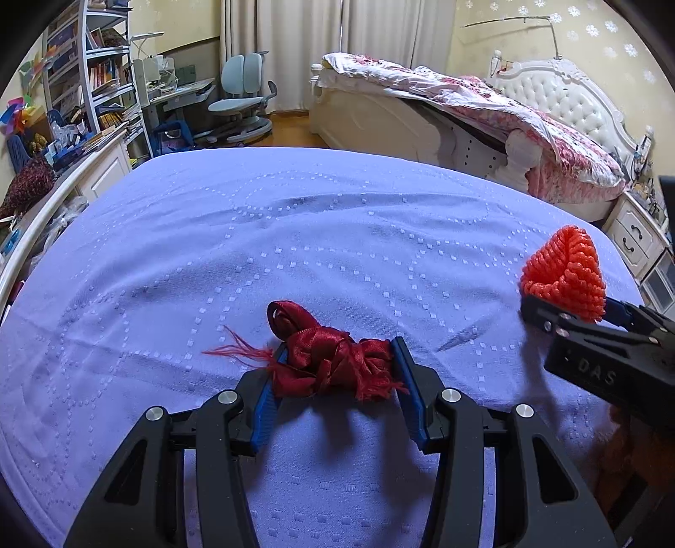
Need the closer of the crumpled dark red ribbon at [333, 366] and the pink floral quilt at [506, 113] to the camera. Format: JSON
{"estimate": "crumpled dark red ribbon"}
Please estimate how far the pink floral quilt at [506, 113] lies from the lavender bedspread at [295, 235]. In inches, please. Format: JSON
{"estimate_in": 22.5}
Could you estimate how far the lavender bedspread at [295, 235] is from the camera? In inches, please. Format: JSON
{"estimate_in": 7.2}
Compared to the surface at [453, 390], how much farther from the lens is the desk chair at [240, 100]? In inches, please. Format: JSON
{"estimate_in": 59.5}
